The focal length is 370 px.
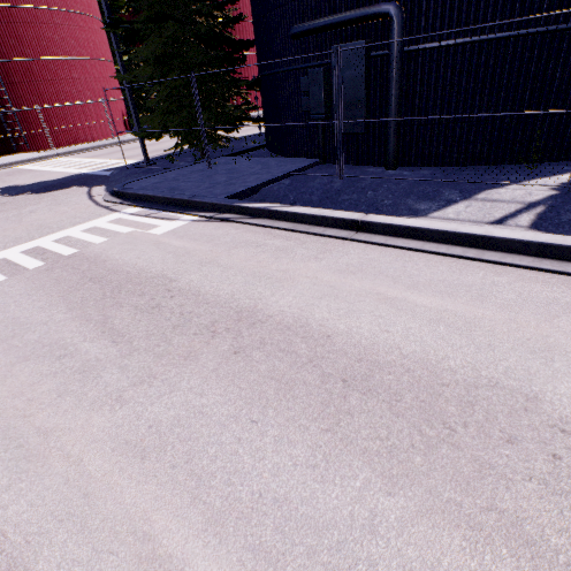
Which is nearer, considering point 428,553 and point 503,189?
point 428,553

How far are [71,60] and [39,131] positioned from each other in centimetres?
624

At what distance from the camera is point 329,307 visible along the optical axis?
15.9 ft

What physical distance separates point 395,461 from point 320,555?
2.93 feet

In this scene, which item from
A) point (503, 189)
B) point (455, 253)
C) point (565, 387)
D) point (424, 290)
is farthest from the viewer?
point (503, 189)

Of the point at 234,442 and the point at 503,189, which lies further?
the point at 503,189

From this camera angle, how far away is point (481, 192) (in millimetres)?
8235

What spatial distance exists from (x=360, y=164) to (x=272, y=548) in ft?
37.1

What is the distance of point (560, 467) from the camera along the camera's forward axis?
8.77ft

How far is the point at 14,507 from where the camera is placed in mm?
2756

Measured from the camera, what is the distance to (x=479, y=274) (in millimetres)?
5260

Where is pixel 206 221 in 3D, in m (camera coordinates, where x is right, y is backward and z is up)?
(-1.87, -8.71, 1.50)

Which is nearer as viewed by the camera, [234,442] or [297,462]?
[297,462]

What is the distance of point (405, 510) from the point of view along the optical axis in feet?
8.20

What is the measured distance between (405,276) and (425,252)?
91cm

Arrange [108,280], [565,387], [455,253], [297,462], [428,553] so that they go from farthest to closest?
1. [108,280]
2. [455,253]
3. [565,387]
4. [297,462]
5. [428,553]

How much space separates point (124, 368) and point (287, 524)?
2557 mm

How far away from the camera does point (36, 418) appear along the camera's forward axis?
3563 millimetres

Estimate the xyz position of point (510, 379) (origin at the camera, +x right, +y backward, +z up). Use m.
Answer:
(2.10, -3.47, -0.88)

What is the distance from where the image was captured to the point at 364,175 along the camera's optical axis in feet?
35.0

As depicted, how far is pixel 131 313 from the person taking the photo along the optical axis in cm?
521

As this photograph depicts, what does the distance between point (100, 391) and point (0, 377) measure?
1425mm

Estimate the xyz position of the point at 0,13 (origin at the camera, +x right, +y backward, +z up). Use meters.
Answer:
(-19.43, -25.09, 18.52)
